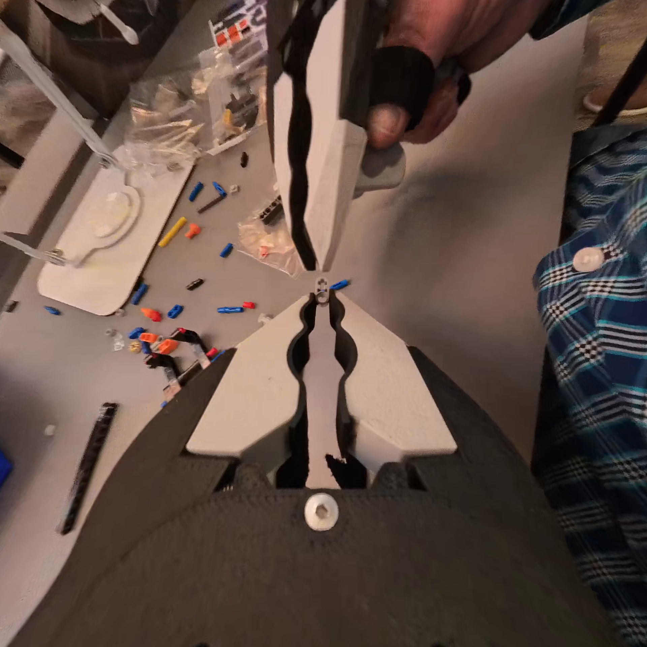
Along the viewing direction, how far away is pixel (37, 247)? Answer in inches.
The depth is 14.6 inches.

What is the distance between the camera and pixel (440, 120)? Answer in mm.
Somewhere near 164 millimeters.

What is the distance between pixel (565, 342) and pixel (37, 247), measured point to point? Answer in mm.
About 569 millimeters.

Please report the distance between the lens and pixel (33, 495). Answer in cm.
I'd say 24.6 centimeters.

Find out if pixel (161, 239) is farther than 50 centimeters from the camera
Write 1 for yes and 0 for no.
0

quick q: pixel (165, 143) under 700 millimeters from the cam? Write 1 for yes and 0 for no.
1

